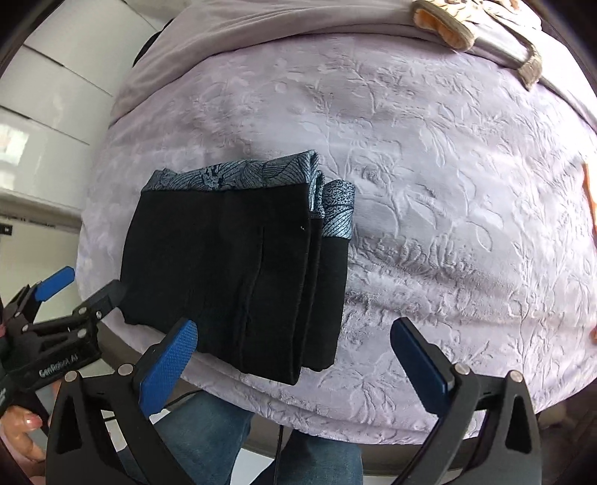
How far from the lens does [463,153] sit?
0.21 metres

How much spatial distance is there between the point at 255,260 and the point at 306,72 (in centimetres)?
30.4

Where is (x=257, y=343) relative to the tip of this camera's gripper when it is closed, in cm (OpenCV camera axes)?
(-3.3, 4.2, 6.1)

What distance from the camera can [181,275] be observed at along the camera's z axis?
240 millimetres

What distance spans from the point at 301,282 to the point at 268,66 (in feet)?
1.22

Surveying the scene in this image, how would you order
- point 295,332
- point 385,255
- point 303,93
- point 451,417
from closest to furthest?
1. point 451,417
2. point 295,332
3. point 385,255
4. point 303,93

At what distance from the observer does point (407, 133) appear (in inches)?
9.16

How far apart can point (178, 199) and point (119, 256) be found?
220mm

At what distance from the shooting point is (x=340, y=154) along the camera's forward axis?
0.841ft

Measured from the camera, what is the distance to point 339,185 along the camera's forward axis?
210 millimetres

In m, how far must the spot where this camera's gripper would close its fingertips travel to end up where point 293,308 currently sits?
0.06

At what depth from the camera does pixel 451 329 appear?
198 mm

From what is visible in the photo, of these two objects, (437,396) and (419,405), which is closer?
(437,396)

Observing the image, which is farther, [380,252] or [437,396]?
[380,252]

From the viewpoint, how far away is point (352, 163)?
251mm

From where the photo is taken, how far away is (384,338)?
219mm

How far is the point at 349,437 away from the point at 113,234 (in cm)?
53.0

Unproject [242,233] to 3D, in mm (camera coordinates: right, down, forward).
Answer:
(-50, -21, 221)

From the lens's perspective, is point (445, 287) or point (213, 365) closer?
point (445, 287)

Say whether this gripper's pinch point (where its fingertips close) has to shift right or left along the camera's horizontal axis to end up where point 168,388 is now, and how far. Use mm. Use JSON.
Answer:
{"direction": "left", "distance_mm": 55}

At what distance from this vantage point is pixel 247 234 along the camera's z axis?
219 millimetres

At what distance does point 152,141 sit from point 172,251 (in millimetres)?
287

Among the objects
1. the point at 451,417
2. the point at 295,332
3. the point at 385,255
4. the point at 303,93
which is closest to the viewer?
the point at 451,417

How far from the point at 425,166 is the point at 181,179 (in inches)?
11.76

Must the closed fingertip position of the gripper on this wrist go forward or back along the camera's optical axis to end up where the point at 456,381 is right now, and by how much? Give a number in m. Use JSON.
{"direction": "back", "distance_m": 0.071}

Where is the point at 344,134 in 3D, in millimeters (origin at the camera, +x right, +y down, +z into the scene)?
(64, -151, 257)

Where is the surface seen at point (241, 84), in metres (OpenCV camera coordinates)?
(-0.090, -0.292, 0.308)
